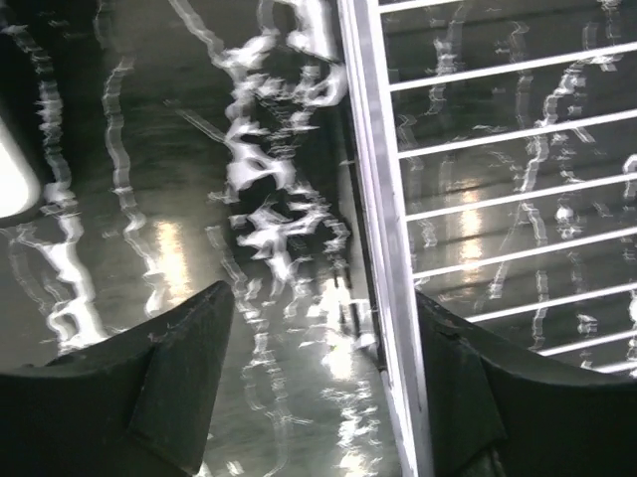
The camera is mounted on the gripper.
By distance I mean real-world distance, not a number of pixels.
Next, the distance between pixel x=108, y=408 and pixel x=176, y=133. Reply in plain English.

Around 144 millimeters, point to point.

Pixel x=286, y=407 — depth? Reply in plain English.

It's roughly 219 millimeters from the lens.

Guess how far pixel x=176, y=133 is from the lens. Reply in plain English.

About 178 millimeters.

